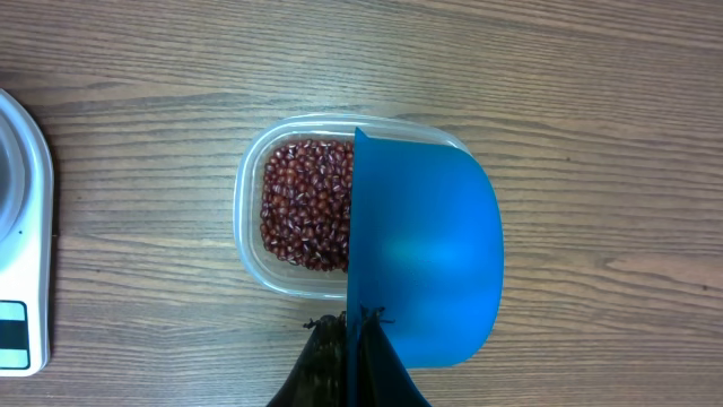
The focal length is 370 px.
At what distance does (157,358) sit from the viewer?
0.297m

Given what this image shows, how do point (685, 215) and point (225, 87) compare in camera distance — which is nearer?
point (225, 87)

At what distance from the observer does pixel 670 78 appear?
0.337m

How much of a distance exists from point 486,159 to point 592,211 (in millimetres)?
115

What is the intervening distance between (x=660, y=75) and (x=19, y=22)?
0.533 metres

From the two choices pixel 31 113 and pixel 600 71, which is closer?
pixel 31 113

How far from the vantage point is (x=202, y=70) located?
0.939 ft

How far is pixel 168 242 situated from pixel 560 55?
0.370m

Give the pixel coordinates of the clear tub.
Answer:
[251,266]

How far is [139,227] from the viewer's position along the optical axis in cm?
28.9

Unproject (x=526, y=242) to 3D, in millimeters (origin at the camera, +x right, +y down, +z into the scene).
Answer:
(152, 37, 330)

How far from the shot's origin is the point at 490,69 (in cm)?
31.5

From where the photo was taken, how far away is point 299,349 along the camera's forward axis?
0.312 meters

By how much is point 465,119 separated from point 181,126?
0.768 feet

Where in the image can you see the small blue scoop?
[424, 260]

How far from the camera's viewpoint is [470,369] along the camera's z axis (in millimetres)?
332

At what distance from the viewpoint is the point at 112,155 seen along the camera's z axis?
282 millimetres

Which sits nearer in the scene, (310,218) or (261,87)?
(310,218)

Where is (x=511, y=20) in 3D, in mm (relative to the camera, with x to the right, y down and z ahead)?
(132, -156, 314)

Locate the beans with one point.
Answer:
(303,204)
